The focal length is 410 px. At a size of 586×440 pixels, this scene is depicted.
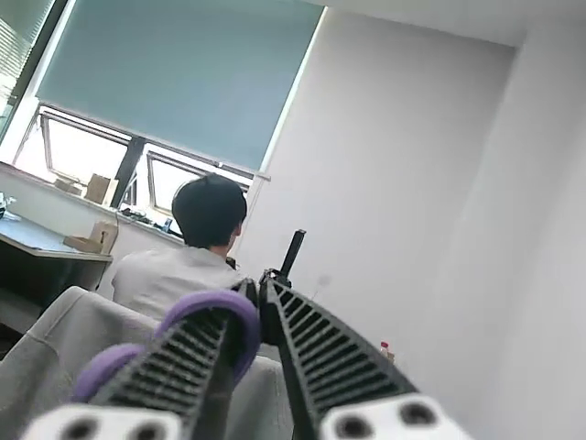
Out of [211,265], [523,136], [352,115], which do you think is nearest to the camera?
[211,265]

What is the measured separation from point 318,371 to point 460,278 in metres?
1.88

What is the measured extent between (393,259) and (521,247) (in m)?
0.63

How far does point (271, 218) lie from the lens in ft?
7.31

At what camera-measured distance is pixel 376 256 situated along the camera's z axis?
81.22 inches

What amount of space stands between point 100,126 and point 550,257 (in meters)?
2.58

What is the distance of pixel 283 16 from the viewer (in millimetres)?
2499

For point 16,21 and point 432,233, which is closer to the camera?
point 432,233

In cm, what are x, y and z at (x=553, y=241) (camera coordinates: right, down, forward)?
(87.8, 8.4, 136.9)

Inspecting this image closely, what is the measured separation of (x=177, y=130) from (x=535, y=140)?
1892 mm

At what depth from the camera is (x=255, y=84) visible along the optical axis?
2.46 m

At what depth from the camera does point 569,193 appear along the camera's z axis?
1.38 metres

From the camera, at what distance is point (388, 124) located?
2.17 meters

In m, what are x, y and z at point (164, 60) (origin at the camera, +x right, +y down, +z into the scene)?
(-0.774, -0.977, 2.625)

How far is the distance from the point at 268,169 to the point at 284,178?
12.0 cm

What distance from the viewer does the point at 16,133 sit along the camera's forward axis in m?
2.78

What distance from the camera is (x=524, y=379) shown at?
1.26m

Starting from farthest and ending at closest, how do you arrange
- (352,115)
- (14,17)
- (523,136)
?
1. (14,17)
2. (352,115)
3. (523,136)

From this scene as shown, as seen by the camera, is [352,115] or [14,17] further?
[14,17]

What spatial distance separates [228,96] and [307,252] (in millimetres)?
1068

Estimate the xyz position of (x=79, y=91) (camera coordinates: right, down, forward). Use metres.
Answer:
(-1.367, -0.820, 2.740)

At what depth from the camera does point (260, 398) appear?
701mm

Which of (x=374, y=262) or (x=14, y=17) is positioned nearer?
(x=374, y=262)
